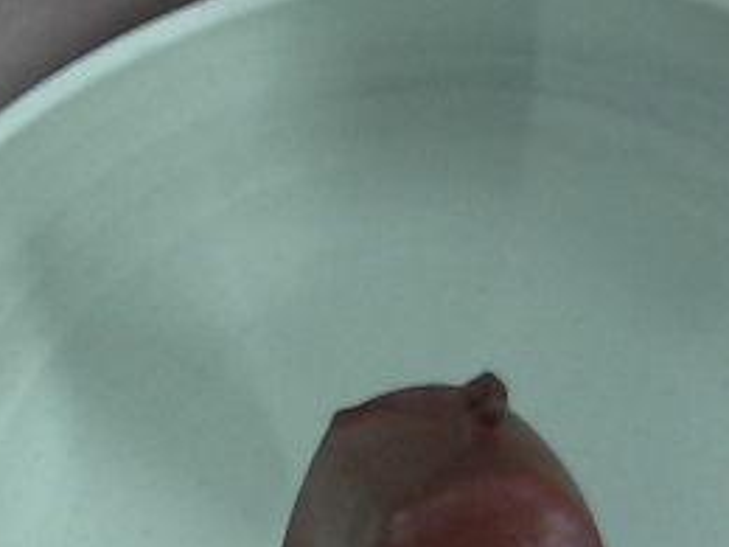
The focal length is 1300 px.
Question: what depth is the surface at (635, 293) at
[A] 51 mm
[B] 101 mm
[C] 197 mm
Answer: C

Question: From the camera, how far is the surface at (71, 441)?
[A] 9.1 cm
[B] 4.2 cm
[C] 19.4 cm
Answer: C

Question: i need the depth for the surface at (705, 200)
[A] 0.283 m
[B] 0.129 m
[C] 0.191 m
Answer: C

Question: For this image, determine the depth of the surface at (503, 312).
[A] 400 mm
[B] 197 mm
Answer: B

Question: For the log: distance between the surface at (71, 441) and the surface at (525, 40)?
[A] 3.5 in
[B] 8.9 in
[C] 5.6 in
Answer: A

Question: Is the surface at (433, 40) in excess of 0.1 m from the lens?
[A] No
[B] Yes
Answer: B

